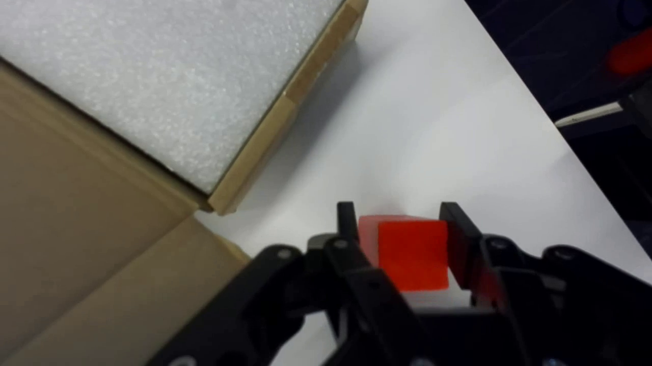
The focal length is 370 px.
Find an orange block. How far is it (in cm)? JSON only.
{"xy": [413, 257], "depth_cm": 15.5}
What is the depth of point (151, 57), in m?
0.16
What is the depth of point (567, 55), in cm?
105.8
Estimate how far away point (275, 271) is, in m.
0.11
